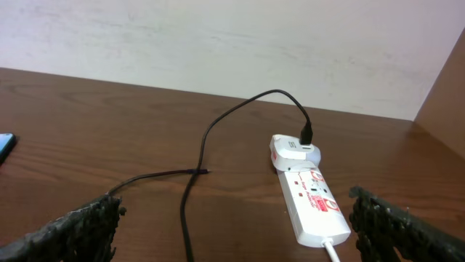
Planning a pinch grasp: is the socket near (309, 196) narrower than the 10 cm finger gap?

yes

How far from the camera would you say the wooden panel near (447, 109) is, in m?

roughly 0.536 m

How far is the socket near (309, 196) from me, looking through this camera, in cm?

roughly 29.9 cm

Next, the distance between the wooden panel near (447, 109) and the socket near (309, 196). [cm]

roughly 48.2 cm

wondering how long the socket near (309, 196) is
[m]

roughly 0.145 m

